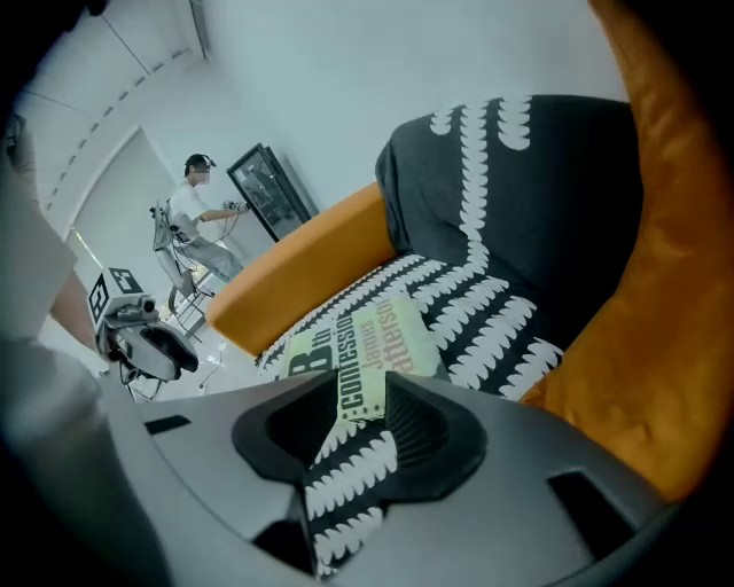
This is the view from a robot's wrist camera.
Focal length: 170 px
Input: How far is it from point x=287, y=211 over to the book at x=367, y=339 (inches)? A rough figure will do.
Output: 56 in
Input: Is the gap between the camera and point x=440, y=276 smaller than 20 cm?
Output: No
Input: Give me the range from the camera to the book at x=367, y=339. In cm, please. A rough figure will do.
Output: 25 cm
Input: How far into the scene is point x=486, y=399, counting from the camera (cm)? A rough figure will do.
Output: 6 cm
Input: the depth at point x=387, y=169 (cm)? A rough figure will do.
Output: 37 cm
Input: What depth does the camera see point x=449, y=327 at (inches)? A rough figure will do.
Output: 10 in
